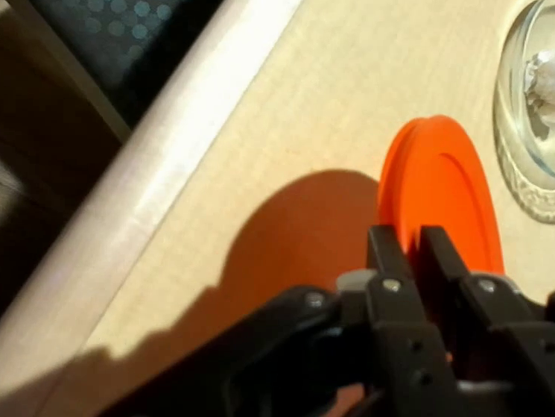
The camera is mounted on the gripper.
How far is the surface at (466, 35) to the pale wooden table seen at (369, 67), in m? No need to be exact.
Somewhere around 0.09 m.
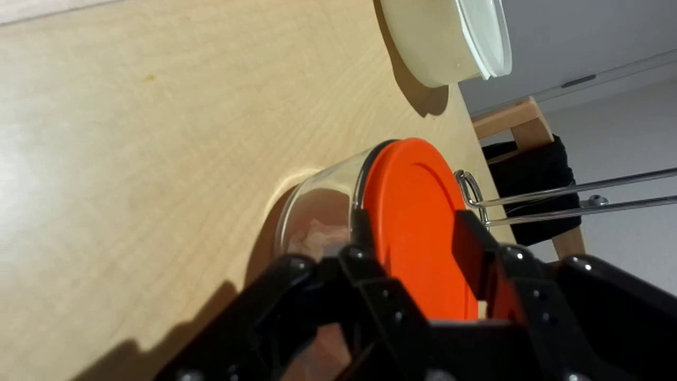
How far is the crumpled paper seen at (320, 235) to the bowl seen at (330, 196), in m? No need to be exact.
Somewhere around 0.02 m.
